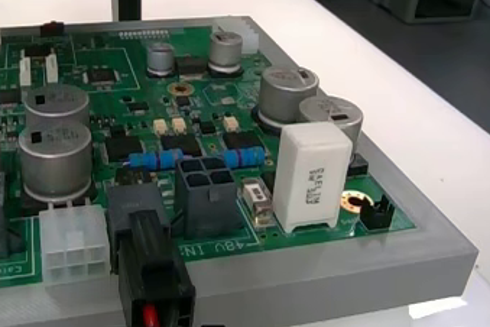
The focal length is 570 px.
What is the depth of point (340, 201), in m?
0.136
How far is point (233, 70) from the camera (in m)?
0.212
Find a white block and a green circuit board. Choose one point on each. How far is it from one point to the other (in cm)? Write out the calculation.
White block: at (312, 168), depth ≈ 13.0 cm
Green circuit board: at (129, 97), depth ≈ 19.7 cm
Difference across the image ≈ 5.0 cm
Depth difference = 19.7 − 13.0 = 6.7 cm
Distance = √(difference across the image² + depth difference²) = √(5.0² + 6.7²) = 8.4 cm
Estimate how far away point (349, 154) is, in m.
0.130
